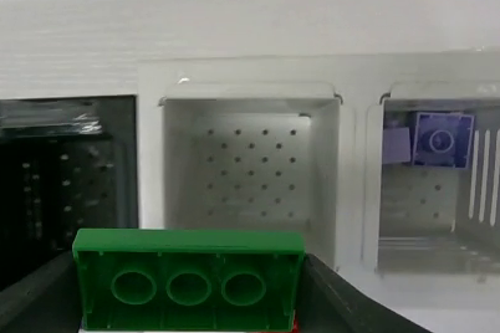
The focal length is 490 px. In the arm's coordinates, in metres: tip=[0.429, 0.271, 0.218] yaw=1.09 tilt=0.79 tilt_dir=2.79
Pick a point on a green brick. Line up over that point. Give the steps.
Green brick: at (148, 280)
Where the gripper would land: (188, 264)
Offset right in the picture ≈ -0.010 m
Offset up in the picture ≈ -0.003 m
Picture right, in the arm's axes = (cos(yaw), sin(yaw)) = (cos(1.09), sin(1.09)) = (0.462, 0.887)
Picture up, in the arm's axes = (-sin(yaw), cos(yaw)) = (-0.887, 0.462)
Move = offset right * picture right + offset up * picture up = -0.010 * (0.462, 0.887) + (-0.003) * (-0.887, 0.462) = (-0.002, -0.010) m
Goal = tip + move = (0.429, 0.271) + (-0.002, -0.010) = (0.427, 0.261) m
Length of the move = sqrt((-0.002)^2 + (-0.010)^2) = 0.010 m
Lined up before moving (within 0.02 m)? 0.010 < 0.02, so yes
